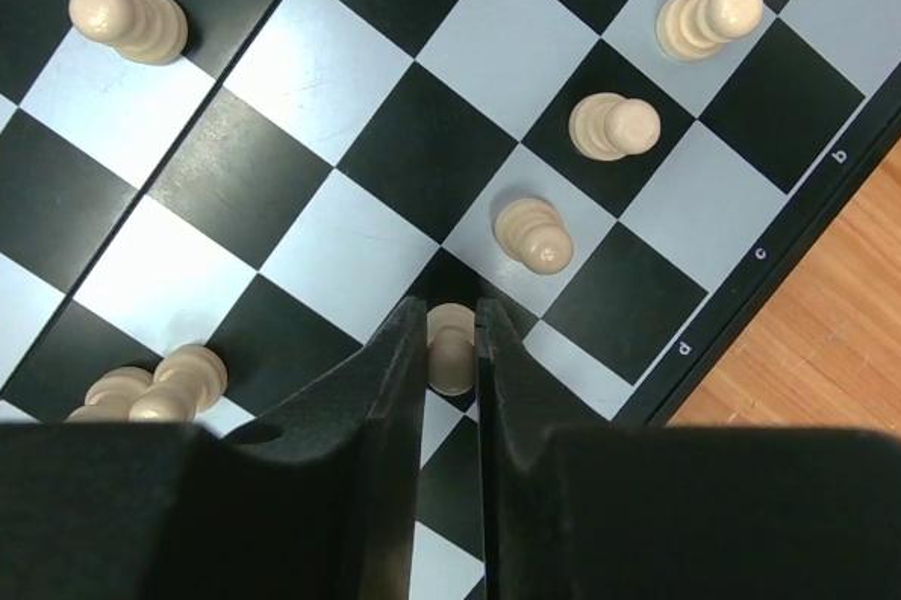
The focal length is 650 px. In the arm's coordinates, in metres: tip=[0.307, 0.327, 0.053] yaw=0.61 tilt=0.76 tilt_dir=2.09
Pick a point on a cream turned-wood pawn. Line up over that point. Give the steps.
Cream turned-wood pawn: pixel (452, 344)
Where the gripper would land: (450, 304)
Gap right in the picture ≈ -0.001 m
Gap up in the picture ≈ -0.003 m
Picture right, in the arm's axes = (cos(yaw), sin(yaw)) = (cos(0.61), sin(0.61)) = (0.820, 0.573)
Picture up, in the arm's axes = (-sin(yaw), cos(yaw)) = (-0.573, 0.820)
Move = gap right × picture right + gap up × picture up = -0.001 × (0.820, 0.573) + (-0.003) × (-0.573, 0.820) = (0.001, -0.003) m
Goal = tip + move = (0.307, 0.327) + (0.001, -0.003) = (0.308, 0.324) m
Length of the move = √(0.001² + (-0.003)²) = 0.003 m
Already lined up (within 0.02 m)? 0.003 < 0.02, so yes
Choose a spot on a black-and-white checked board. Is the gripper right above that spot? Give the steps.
Black-and-white checked board: pixel (342, 55)
Where the gripper would land: (450, 304)
Gap right in the picture ≈ -0.024 m
Gap up in the picture ≈ 0.060 m
Picture right, in the arm's axes = (cos(yaw), sin(yaw)) = (cos(0.61), sin(0.61)) = (0.820, 0.573)
Picture up, in the arm's axes = (-sin(yaw), cos(yaw)) = (-0.573, 0.820)
Move = gap right × picture right + gap up × picture up = -0.024 × (0.820, 0.573) + 0.060 × (-0.573, 0.820) = (-0.054, 0.035) m
Goal = tip + move = (0.307, 0.327) + (-0.054, 0.035) = (0.253, 0.362) m
Length of the move = √((-0.054)² + 0.035²) = 0.064 m
Lined up (within 0.02 m)? 0.064 ≥ 0.02, so no
